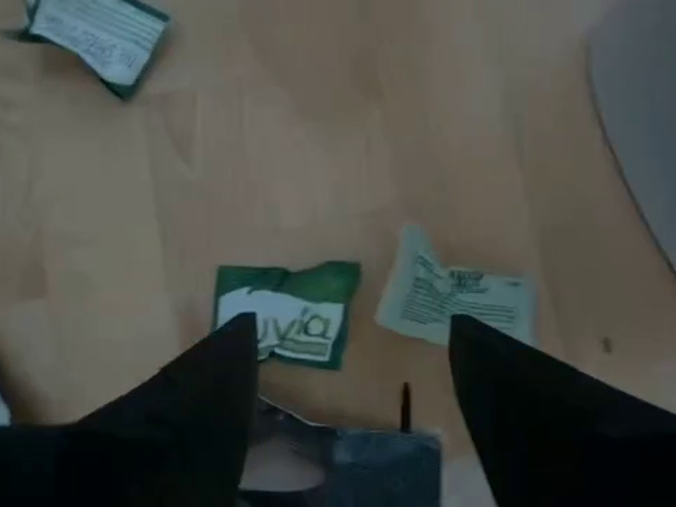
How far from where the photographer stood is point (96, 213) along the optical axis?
0.534 ft

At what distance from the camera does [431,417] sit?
0.16 m

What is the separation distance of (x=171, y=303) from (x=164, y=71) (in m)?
0.09

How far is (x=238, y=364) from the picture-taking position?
0.274 ft

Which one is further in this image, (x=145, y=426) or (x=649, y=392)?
(x=649, y=392)

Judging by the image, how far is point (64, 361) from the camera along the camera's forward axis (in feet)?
0.51

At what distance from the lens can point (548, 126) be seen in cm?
17.6

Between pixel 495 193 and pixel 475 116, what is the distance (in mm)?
30

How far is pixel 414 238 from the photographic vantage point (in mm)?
166

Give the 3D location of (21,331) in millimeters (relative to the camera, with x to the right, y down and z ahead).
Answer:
(-114, 28, 156)

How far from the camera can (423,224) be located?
169mm

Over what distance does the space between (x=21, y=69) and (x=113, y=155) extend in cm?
5.1

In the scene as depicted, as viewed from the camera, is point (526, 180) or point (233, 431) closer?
point (233, 431)

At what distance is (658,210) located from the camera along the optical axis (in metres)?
0.17

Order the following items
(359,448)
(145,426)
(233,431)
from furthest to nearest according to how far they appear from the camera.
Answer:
(359,448) > (233,431) > (145,426)

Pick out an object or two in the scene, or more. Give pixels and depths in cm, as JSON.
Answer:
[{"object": "white printed wrapper", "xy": [457, 295], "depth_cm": 16.3}, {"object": "green wrapper", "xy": [283, 331], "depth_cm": 15.8}]

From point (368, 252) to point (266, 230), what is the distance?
3.8 cm

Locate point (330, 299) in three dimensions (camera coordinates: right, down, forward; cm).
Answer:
(-0.3, 1.6, 15.8)
